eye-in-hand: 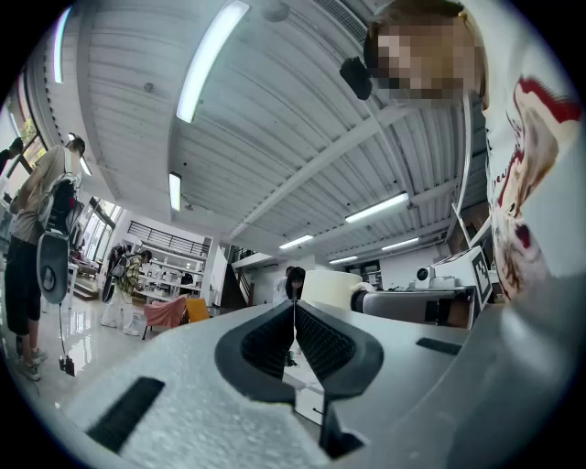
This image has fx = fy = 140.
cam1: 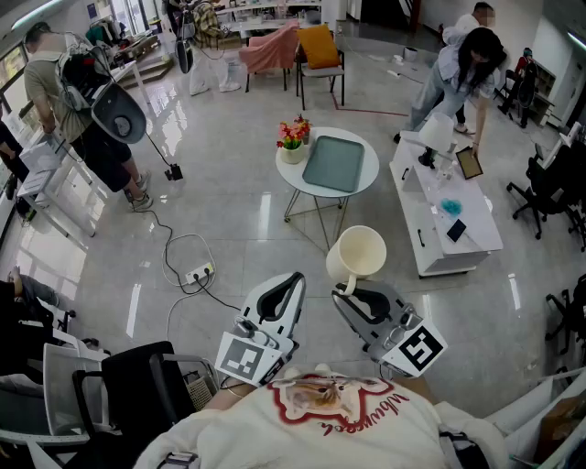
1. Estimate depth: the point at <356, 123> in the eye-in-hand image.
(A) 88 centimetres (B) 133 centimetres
B
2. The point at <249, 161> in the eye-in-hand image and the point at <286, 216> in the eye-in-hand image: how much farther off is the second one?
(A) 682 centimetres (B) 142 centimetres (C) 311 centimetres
B
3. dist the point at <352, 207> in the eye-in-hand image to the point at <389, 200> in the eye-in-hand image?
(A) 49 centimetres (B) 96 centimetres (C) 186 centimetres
B
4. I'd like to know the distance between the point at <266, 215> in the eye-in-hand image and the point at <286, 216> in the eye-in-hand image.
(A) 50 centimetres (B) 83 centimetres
A
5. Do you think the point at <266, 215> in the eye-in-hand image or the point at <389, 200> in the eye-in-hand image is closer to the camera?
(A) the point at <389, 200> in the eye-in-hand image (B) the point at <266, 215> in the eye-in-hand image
A
